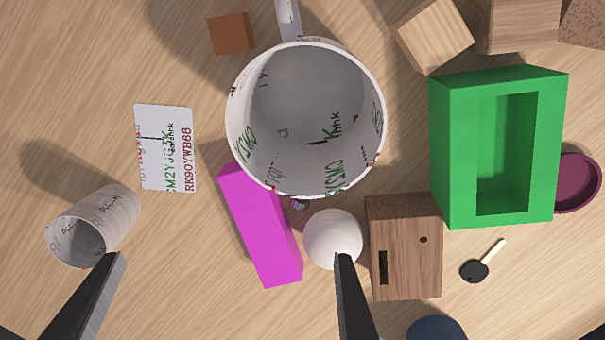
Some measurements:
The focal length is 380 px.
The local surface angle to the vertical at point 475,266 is 88°.
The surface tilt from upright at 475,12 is 0°.
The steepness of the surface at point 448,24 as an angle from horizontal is 0°.
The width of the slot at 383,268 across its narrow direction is 0.3 in.
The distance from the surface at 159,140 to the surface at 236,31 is 5.2 in.
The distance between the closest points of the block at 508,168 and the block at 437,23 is 0.5 in.
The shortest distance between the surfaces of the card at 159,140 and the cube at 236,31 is 2.3 in.
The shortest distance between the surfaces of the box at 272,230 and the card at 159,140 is 1.1 in.
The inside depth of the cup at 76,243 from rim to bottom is 2.7 in.
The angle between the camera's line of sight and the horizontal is 68°.
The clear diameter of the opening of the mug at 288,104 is 3.8 in.
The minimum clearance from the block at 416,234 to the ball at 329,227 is 0.2 in.
